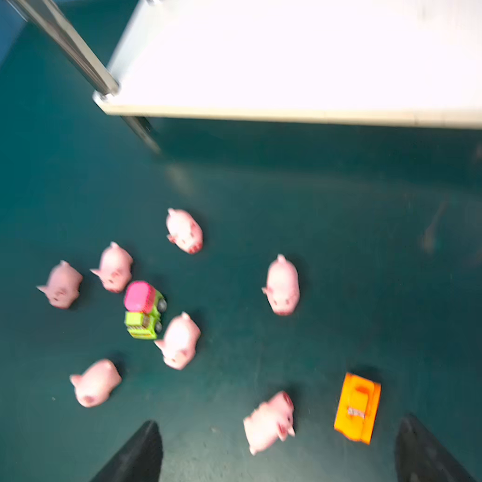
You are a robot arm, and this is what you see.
<question>Which side of the pig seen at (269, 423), right or left from the camera's view, is farther from the orange vehicle for a hand to reach in?</question>
<answer>left</answer>
<question>The orange vehicle should sit in the middle of the final image. Adding canvas is not allowed, only trimming: which side, right or left?</question>
<answer>left</answer>
